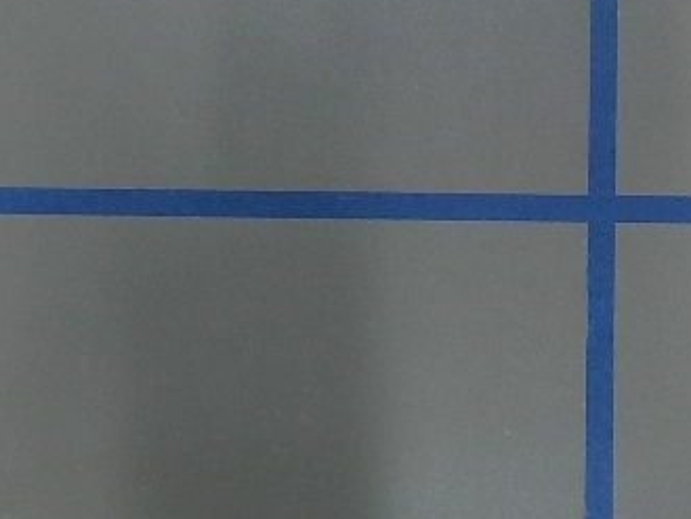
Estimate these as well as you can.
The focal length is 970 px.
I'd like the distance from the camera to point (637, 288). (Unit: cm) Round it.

35

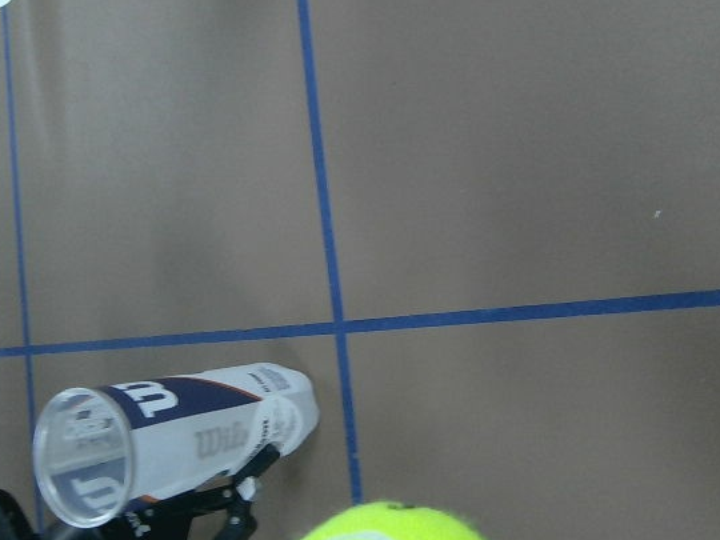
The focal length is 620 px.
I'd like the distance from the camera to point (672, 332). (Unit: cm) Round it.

40

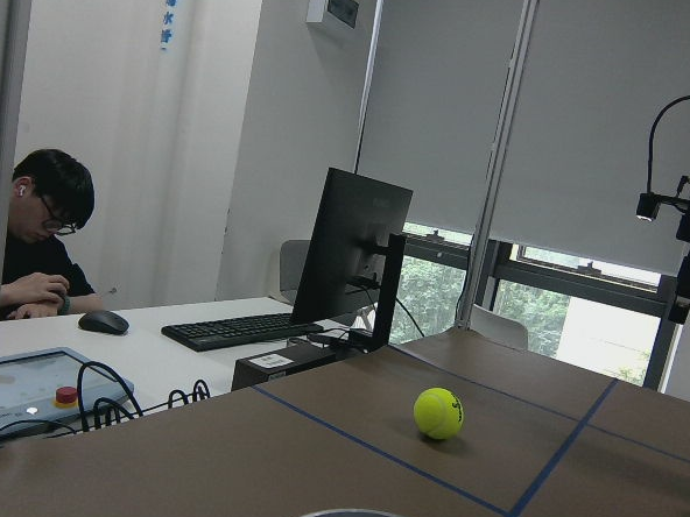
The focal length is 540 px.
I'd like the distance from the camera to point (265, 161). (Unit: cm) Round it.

249

